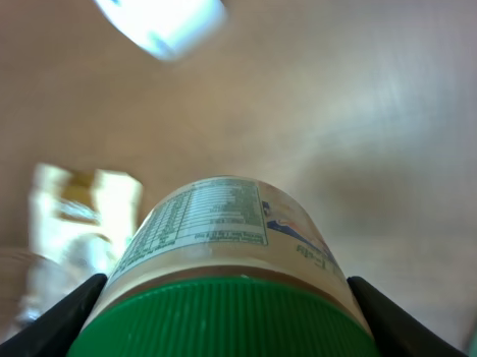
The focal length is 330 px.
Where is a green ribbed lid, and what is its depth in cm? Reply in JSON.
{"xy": [225, 315], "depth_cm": 6.1}
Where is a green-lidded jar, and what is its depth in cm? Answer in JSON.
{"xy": [225, 287], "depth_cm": 6.6}
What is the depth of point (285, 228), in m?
0.089
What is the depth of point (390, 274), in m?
0.275
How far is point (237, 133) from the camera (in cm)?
32.3
